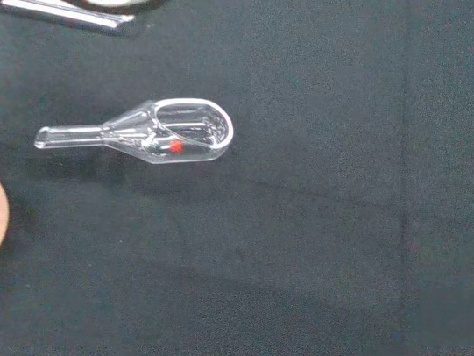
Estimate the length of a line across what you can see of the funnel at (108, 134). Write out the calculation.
Actual span ≈ 10.8 cm
Opposite edges: (35, 139), (232, 127)
Span in pixels = √((232 - 35)² + (139 - 127)²) = 197 px
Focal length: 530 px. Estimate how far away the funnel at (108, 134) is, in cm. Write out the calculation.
Depth = focal length × actual span / span in pixels = 530 × 10.8 / 197 = 29.1 cm
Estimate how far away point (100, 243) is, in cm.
28.2
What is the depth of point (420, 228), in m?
0.314
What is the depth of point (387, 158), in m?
0.336
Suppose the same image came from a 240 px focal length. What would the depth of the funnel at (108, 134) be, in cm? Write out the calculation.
Depth = focal length × actual span / span in pixels = 240 × 10.8 / 197 = 13.2 cm
